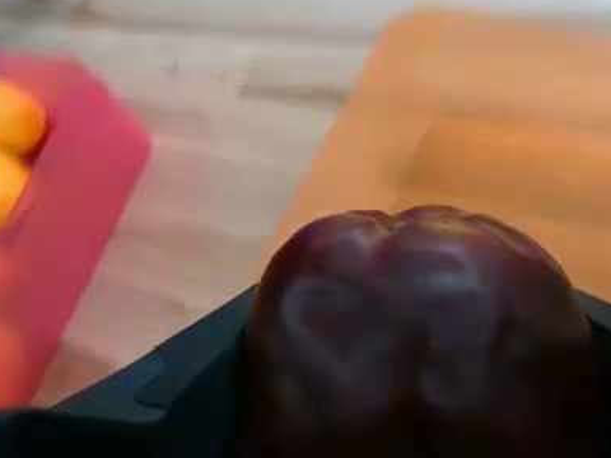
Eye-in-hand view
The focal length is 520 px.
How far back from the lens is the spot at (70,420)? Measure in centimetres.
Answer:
4.6
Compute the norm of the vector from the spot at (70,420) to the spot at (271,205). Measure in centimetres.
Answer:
25.7
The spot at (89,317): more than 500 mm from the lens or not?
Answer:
no
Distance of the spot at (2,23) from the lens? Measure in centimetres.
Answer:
50.7
